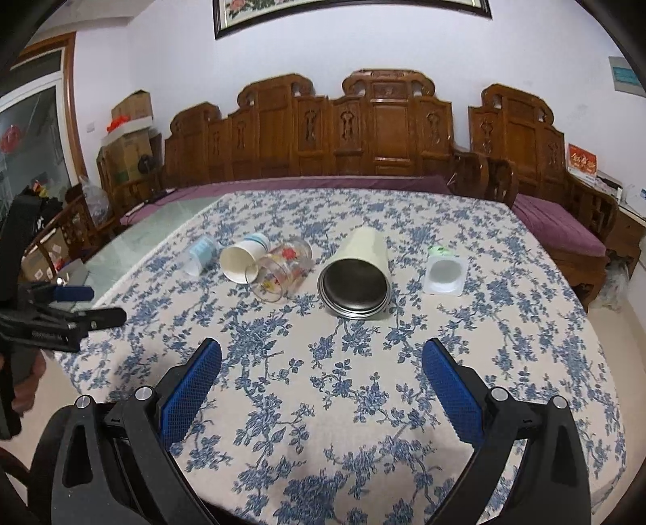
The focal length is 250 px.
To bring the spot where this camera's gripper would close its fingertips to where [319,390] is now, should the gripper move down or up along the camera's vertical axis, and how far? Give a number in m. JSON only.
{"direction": "down", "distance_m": 0.090}

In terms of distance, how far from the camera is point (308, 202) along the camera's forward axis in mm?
701

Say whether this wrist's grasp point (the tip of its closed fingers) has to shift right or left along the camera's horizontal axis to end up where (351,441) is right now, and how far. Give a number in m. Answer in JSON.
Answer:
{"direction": "right", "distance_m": 0.027}

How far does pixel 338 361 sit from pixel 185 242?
509mm

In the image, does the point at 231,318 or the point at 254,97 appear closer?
the point at 231,318

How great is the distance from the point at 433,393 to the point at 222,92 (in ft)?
6.451

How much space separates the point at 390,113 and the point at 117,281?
1.436 meters

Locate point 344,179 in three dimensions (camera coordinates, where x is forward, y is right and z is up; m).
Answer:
(1.243, 0.122, 0.485)

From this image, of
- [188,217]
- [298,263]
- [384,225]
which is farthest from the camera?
[188,217]

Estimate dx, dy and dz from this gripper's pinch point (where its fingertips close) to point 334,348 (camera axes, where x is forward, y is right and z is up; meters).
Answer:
(0.160, 0.015, -0.055)

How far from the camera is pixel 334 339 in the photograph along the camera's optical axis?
30.2cm

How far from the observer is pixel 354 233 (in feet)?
1.227

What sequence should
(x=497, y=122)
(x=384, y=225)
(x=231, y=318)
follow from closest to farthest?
(x=231, y=318) → (x=384, y=225) → (x=497, y=122)

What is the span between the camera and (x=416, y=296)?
1.135 feet

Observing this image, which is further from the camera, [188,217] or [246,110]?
[246,110]

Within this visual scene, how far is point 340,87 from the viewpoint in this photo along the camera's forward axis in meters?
1.165

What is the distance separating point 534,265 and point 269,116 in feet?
5.112

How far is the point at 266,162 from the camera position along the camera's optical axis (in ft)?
4.757

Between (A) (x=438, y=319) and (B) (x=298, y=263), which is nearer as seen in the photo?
(A) (x=438, y=319)

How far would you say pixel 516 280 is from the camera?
346 millimetres

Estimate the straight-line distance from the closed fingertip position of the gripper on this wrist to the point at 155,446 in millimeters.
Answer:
98

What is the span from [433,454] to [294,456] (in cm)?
13.0

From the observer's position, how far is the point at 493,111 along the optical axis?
928 mm

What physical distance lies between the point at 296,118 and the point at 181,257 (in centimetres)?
119.8

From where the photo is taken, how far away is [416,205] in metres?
0.623

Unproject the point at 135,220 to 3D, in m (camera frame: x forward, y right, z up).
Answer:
(1.213, -1.158, 0.322)

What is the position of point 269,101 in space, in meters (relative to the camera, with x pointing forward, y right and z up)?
(1.279, -0.328, 1.078)
